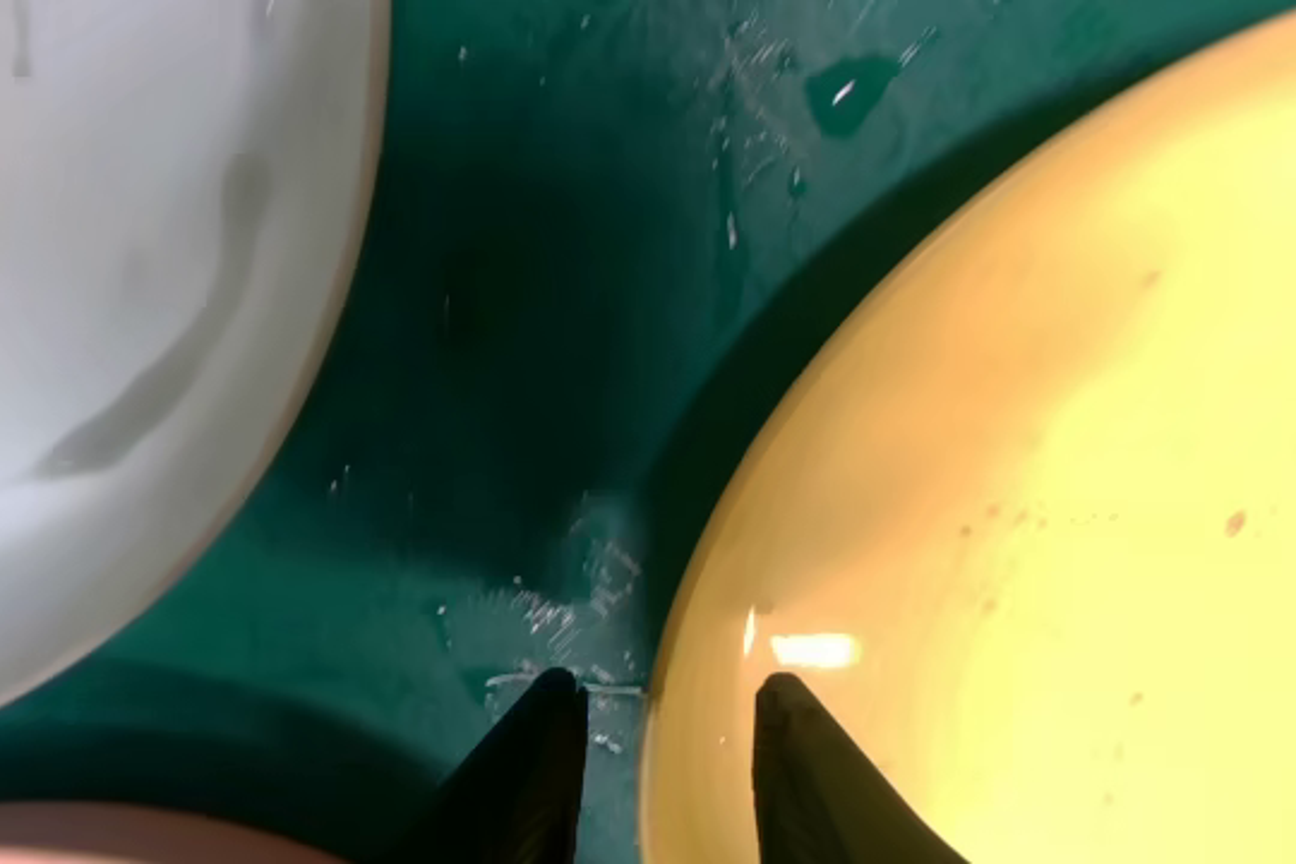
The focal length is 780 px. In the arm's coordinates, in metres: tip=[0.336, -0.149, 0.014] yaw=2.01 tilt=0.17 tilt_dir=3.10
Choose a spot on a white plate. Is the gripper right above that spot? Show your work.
White plate: at (142, 135)
Where the gripper would land: (654, 633)
Gap right in the picture: about -0.056 m
Gap up in the picture: about 0.066 m
Picture right, in the arm's axes = (cos(yaw), sin(yaw)) = (cos(2.01), sin(2.01)) = (-0.425, 0.905)
Picture up, in the arm's axes = (-sin(yaw), cos(yaw)) = (-0.905, -0.425)
Move = gap right * picture right + gap up * picture up = -0.056 * (-0.425, 0.905) + 0.066 * (-0.905, -0.425) = (-0.036, -0.079) m
Goal = tip + move = (0.336, -0.149) + (-0.036, -0.079) = (0.300, -0.228) m
Distance to move = sqrt((-0.036)^2 + (-0.079)^2) = 0.087 m
Lined up (within 0.02 m)? 0.087 >= 0.02, so no
